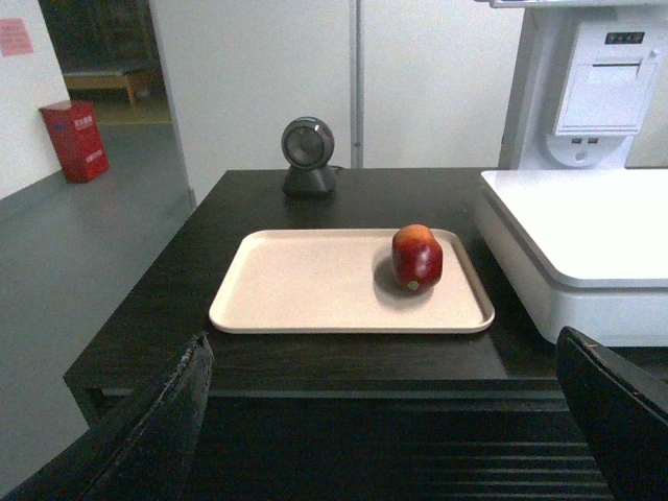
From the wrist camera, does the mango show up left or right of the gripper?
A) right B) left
A)
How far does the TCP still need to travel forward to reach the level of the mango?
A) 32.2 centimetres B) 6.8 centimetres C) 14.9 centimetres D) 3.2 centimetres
A)
